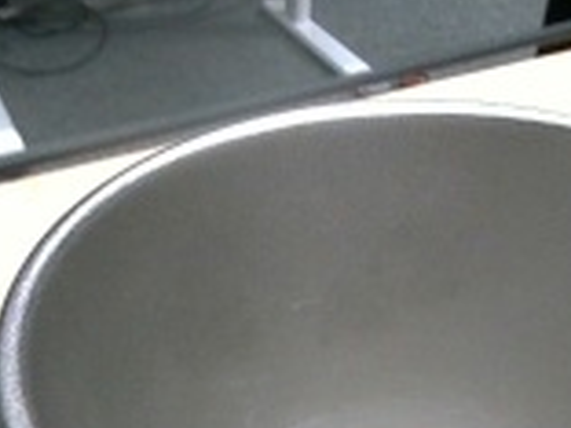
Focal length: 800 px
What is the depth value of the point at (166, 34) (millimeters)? About 1896 mm from the camera.
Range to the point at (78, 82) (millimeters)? The depth is 1700 mm.
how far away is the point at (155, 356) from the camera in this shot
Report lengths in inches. 3.6 in or so.
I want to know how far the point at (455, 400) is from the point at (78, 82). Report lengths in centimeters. About 166.7 cm apart.
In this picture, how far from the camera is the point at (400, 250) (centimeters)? About 10.6 cm.
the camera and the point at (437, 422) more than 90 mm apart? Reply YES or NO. YES
